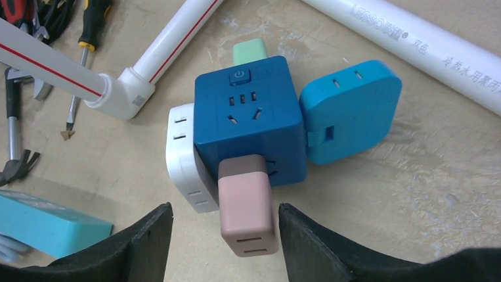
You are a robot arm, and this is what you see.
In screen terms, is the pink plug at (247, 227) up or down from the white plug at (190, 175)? down
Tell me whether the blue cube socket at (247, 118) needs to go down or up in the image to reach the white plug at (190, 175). down
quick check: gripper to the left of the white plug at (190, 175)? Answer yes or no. no
